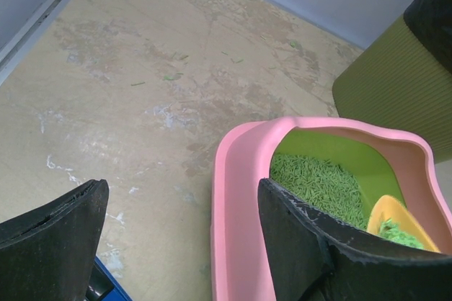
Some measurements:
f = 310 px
the depth move for the yellow scoop at 389,209 to reach the litter box at 385,155, relative to the camera, is farther
Relative to the yellow scoop at 389,209, the gripper is on the left.
In image terms, to be aligned with the gripper, the litter box at 385,155 must travel to the left.
The vertical direction in the picture that takes the yellow scoop at 389,209 to the litter box at 385,155 is up.
